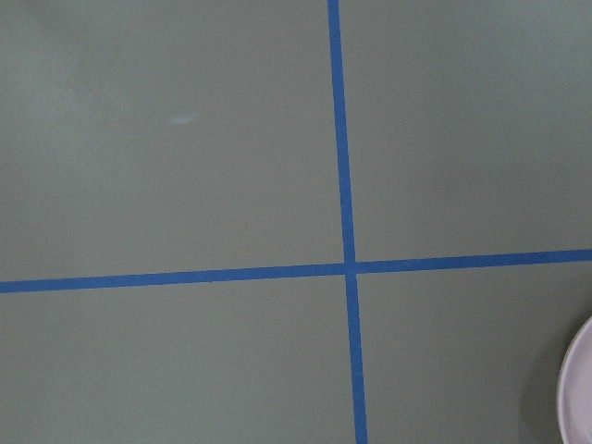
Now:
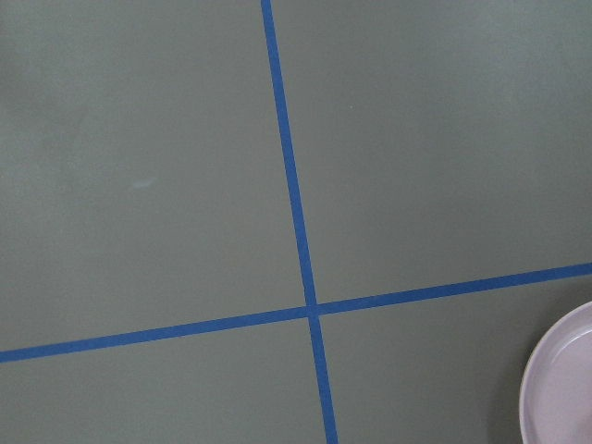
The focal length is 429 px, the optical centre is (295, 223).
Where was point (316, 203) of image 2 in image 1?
[364, 157]
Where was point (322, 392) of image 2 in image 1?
[353, 352]
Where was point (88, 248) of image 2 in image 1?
[121, 182]
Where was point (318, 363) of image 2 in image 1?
[351, 322]
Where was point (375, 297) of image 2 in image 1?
[416, 260]
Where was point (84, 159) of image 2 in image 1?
[122, 88]
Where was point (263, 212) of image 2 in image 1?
[307, 161]
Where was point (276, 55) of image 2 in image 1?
out of view
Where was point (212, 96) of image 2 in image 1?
[262, 32]
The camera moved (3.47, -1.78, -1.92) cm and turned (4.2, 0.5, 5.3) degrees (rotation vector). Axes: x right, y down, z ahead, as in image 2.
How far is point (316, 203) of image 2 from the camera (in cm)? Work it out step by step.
Same point in image 1: (364, 157)
Lens distortion: small
With the camera's turn undone = (364, 157) rotated by (-4.2, -0.5, -5.3) degrees = (355, 183)
Parallax in x = 355 − 316 = 39 px
Pixels from centre = 355 − 295 = 60 px
Depth = (focal length × move right − pixels from centre × move ahead) ÷ parallax = (429 × 3.47 − 60 × (-1.92)) ÷ 39 = (1488.63 − (-115.2)) ÷ 39 = 1603.83 ÷ 39 = 41.1 cm
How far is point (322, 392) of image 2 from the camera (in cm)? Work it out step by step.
Same point in image 1: (353, 352)
Lens distortion: small
With the camera's turn undone = (353, 352) rotated by (-4.2, -0.5, -5.3) degrees = (364, 381)
Parallax in x = 364 − 322 = 42 px
Pixels from centre = 364 − 295 = 69 px
Depth = (focal length × move right − pixels from centre × move ahead) ÷ parallax = (429 × 3.47 − 69 × (-1.92)) ÷ 42 = (1488.63 − (-132.48)) ÷ 42 = 1621.11 ÷ 42 = 38.6 cm
